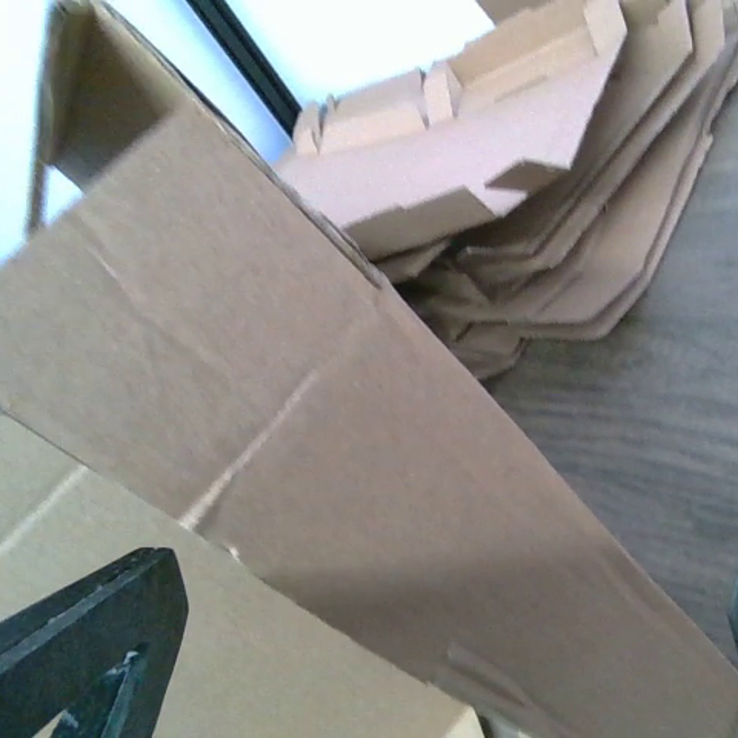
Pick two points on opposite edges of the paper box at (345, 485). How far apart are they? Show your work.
True size ≈ 4.8 cm
Edges: (278, 589), (439, 341)
Size in pixels = sqrt((439 - 278)^2 + (589 - 341)^2) = 296 px
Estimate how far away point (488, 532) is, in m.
0.112
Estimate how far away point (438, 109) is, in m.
0.536
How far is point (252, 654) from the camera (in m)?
0.185
